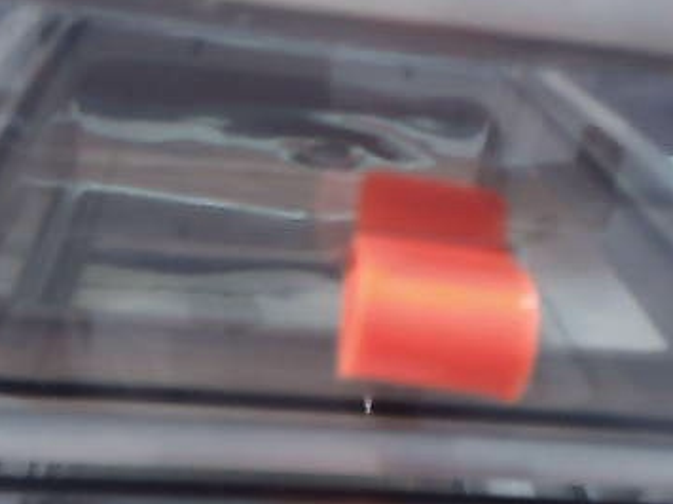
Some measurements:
Prompt: How much distance separates the camera from pixel (315, 414)?
Response: 3.9 inches

Prompt: How much distance separates the camera from pixel (283, 396)?
Response: 3.8 inches

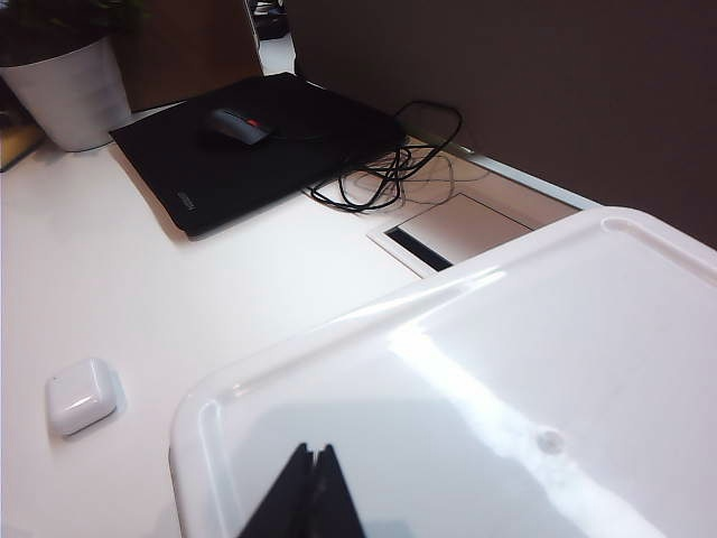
Prompt: How much distance separates the camera from the small white case at pixel (81, 395)?
Response: 13.8 inches

Prompt: How much distance separates the camera from pixel (235, 304)?
Response: 16.9 inches

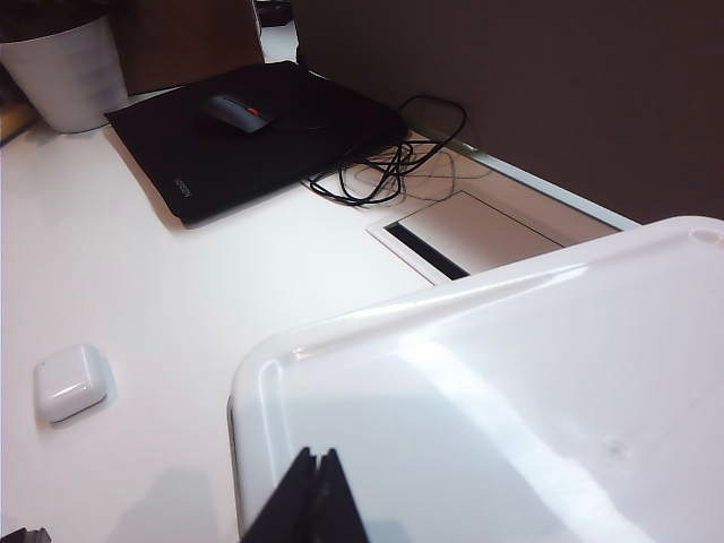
Prompt: How much distance separates the camera from pixel (69, 194)?
Response: 23.6 inches

Prompt: How much distance separates the camera from the small white case at pixel (70, 380)?
Response: 13.7 inches

